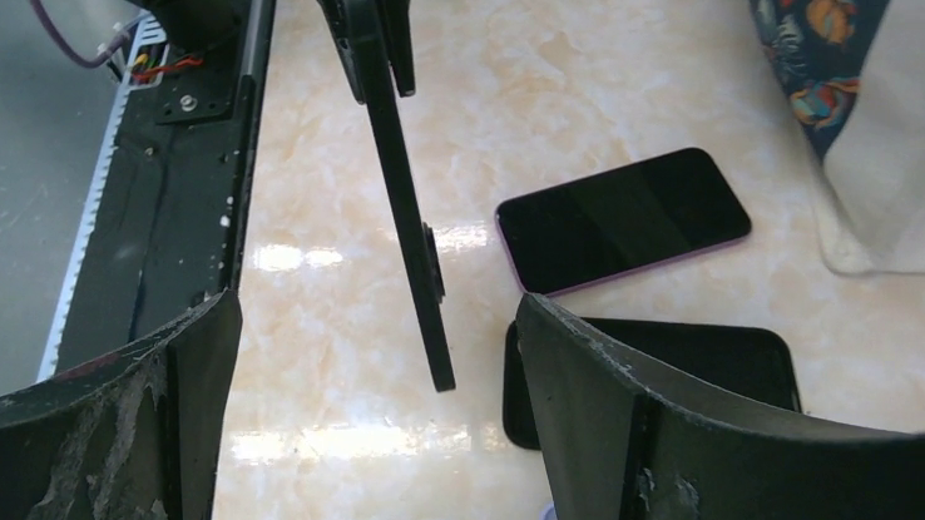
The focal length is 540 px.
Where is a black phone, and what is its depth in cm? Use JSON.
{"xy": [642, 214], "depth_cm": 34.2}
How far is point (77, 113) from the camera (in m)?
0.486
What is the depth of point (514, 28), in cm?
44.2
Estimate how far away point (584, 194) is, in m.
0.355
